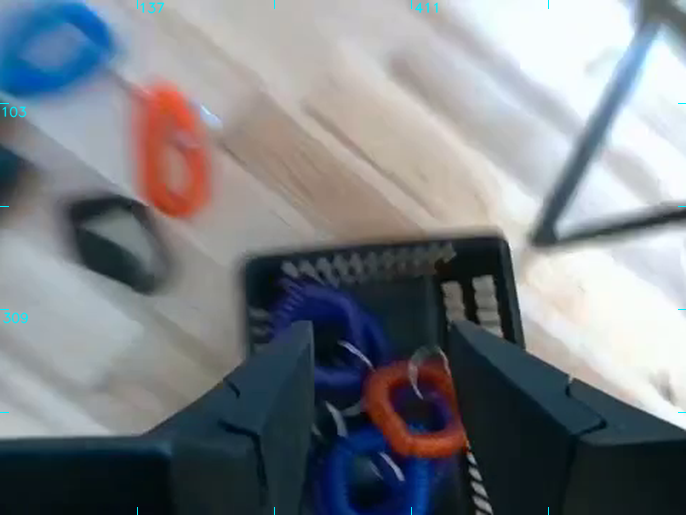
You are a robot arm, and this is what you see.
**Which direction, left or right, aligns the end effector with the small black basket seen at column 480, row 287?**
Right.

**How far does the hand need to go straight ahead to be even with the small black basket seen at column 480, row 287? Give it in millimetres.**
Around 97 millimeters.

